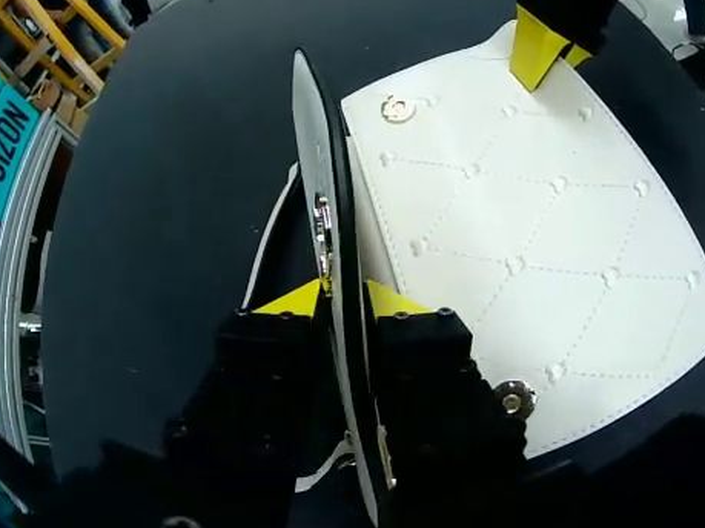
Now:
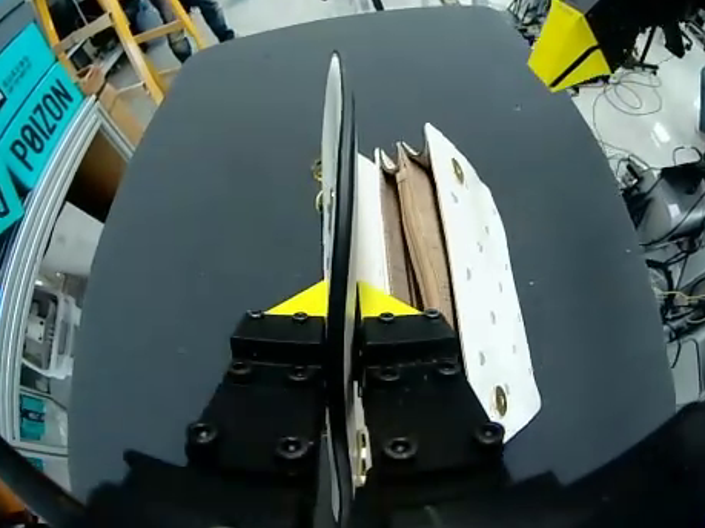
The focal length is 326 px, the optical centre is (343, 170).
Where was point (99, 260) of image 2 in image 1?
[51, 272]
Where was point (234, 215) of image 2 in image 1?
[179, 170]
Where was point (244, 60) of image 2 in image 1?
[187, 11]
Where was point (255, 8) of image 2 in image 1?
out of view
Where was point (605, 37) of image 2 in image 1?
moved
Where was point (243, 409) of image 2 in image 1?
on the gripper
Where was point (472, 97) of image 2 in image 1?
out of view
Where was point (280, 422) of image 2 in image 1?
on the gripper
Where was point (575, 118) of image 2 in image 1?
out of view
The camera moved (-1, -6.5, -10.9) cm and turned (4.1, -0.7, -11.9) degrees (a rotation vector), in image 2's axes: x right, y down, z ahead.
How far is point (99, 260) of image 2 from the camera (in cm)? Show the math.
Same point in image 1: (51, 272)
Lens distortion: too large to triangulate
Depth ≈ 36.0 cm
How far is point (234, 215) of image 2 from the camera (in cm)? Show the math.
Same point in image 1: (179, 170)
Lens distortion: too large to triangulate
Depth ≈ 37.1 cm
